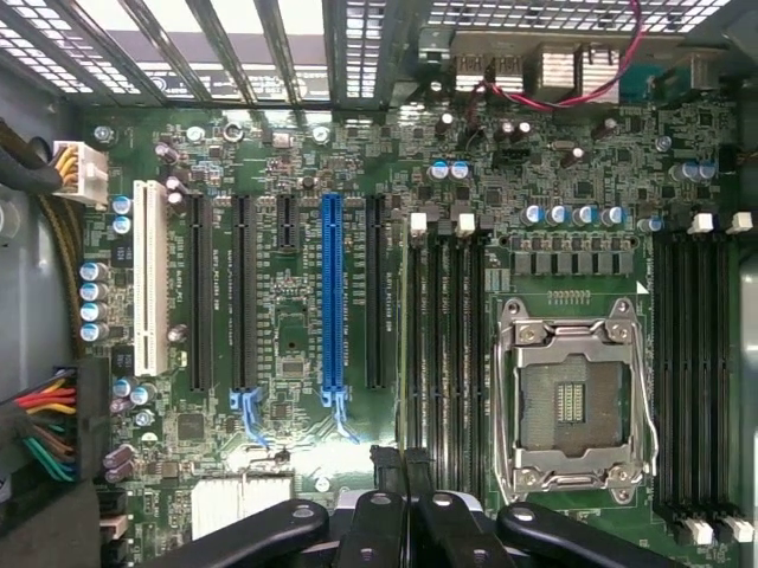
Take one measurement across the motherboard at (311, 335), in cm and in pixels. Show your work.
True span ≈ 27.3 cm
Opposite edges: (88, 337), (655, 332)
Span in pixels = sqrt((655 - 88)^2 + (337 - 332)^2) = 567 px
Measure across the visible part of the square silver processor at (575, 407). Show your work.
True span ≈ 8.3 cm
Opposite edges: (575, 320), (575, 489)
Span in pixels = 489 - 320 = 169 px
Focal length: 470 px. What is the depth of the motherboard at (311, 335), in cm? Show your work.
Depth = focal length * true span / span in pixels = 470 * 27.3 / 567 = 22.6 cm
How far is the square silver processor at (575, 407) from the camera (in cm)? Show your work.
Depth = focal length * true span / span in pixels = 470 * 8.3 / 169 = 23.1 cm
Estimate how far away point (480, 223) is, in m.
0.210
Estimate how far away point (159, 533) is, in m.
0.219
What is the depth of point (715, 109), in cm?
23.8
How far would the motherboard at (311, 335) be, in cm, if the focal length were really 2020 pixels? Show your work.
Depth = focal length * true span / span in pixels = 2020 * 27.3 / 567 = 97.3 cm
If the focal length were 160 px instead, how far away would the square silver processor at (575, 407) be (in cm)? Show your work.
Depth = focal length * true span / span in pixels = 160 * 8.3 / 169 = 7.9 cm
